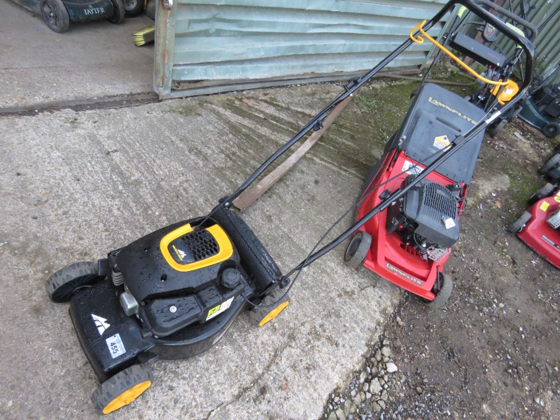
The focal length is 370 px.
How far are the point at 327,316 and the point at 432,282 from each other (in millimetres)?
721

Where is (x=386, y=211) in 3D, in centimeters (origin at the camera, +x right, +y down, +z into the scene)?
(73, 1, 254)

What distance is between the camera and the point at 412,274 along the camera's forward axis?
2.35 metres

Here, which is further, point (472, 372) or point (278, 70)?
point (278, 70)

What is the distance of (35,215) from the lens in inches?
83.0

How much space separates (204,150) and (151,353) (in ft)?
5.60

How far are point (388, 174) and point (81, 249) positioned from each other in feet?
6.75

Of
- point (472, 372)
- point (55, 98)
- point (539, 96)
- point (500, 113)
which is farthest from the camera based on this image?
point (539, 96)

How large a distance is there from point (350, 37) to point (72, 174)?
3.30m

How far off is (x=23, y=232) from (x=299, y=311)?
1.61 m

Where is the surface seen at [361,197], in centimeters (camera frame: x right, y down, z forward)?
(63, -9, 283)

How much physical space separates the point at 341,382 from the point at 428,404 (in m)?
0.53

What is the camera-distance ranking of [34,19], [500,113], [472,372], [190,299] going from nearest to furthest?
[190,299] → [500,113] → [472,372] → [34,19]

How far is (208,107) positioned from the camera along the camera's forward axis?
328 centimetres

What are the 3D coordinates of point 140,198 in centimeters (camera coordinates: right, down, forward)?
(-91, -7, 241)

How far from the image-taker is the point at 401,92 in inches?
182

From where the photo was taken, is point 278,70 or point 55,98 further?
point 278,70

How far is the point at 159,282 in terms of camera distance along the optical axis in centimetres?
146

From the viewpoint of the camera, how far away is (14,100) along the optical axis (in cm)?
263

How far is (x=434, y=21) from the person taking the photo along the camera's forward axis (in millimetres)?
2104

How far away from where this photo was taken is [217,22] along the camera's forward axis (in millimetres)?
3078

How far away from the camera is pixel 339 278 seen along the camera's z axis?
2.48m

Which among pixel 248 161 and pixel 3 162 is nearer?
pixel 3 162
